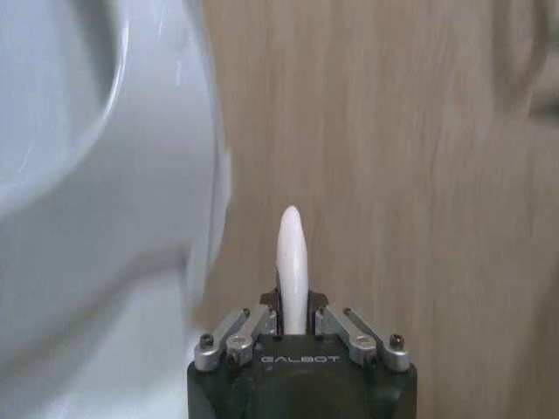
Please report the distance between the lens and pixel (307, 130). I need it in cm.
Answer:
52.0 centimetres
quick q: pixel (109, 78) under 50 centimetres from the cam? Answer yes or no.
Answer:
yes
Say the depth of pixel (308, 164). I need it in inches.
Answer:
20.4 inches
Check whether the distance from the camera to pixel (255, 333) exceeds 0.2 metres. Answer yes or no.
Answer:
no
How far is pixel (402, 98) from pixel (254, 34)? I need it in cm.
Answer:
30.9 centimetres
